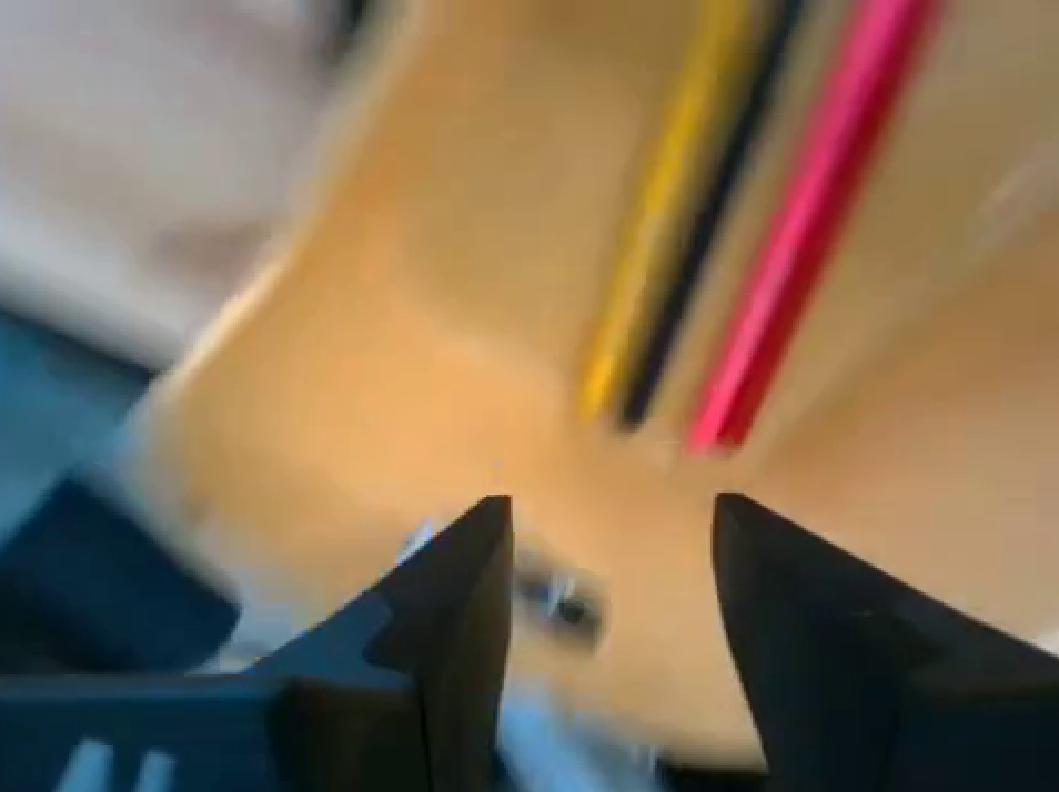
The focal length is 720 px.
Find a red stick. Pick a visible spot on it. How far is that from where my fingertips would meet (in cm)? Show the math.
Where the fingertips would meet: pixel (623, 522), depth ≈ 10.9 cm
Red stick: pixel (882, 41), depth ≈ 14.0 cm
Ahead = object depth - fingertip depth = 14.0 - 10.9 = 3.1 cm
Right of the fingertips ≈ 5.4 cm
Down from the fingertips ≈ -8.9 cm
Distance = √(ahead² + right² + down²) = √(3.1² + 5.4² + (-8.9)²) = 10.9 cm
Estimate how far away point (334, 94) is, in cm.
14.9
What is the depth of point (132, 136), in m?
0.15
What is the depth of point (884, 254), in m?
0.17
